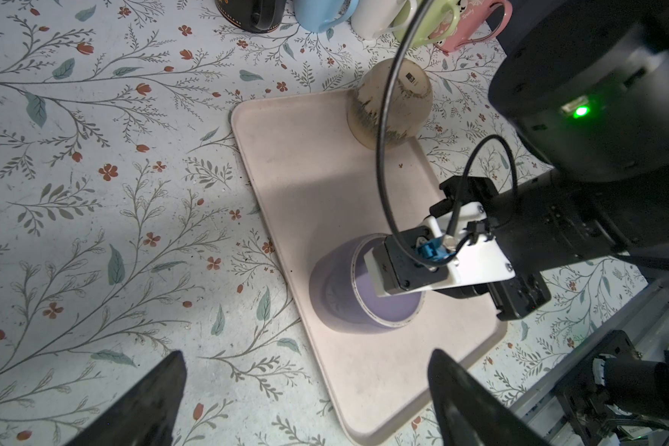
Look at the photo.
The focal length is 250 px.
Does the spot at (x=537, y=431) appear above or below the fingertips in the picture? below
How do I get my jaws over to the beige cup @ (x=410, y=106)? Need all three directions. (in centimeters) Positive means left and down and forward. (-12.6, -6.2, +26.8)
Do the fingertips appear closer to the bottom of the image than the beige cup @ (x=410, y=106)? yes
